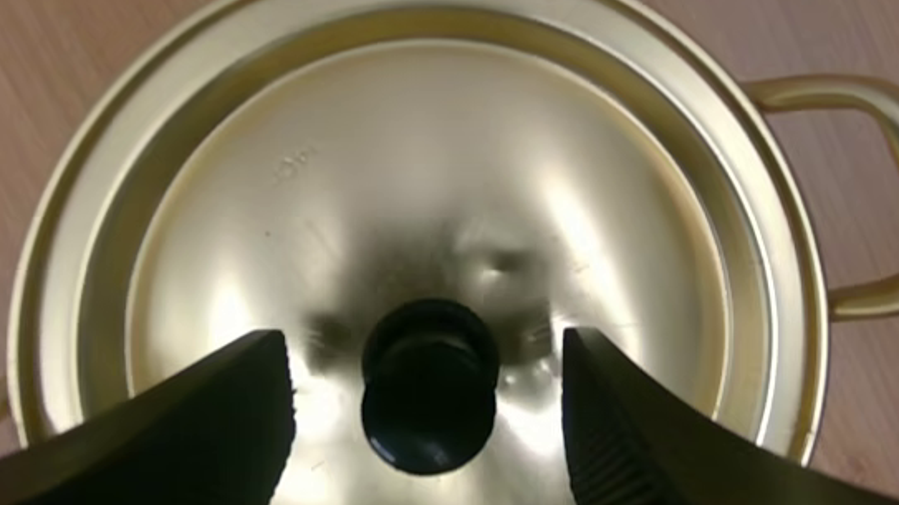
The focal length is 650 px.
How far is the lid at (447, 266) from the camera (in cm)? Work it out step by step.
Physical span ≈ 16.6 cm
Edge pixels: (22, 266), (817, 266)
Apparent span = 817 - 22 = 795 px
Distance = focal length × physical span / apparent span = 650 × 16.6 / 795 = 13.6 cm
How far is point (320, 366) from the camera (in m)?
0.14
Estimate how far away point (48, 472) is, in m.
0.07
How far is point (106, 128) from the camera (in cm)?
12.9
